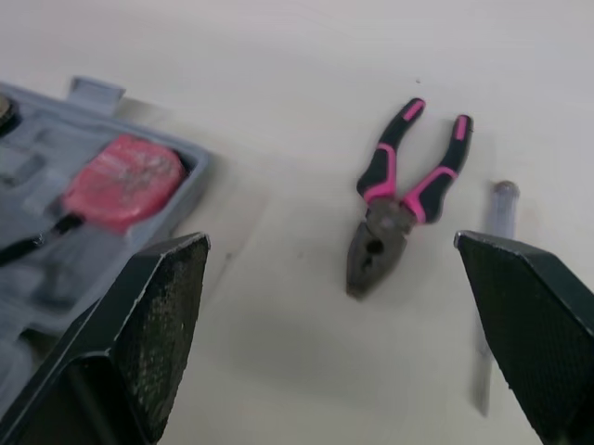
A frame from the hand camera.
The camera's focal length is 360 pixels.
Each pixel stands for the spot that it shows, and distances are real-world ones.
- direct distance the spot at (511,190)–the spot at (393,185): 81 mm
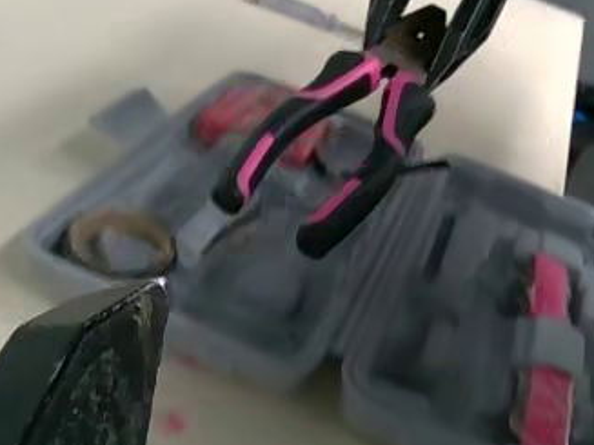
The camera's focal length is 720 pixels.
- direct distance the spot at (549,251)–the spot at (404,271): 82 mm
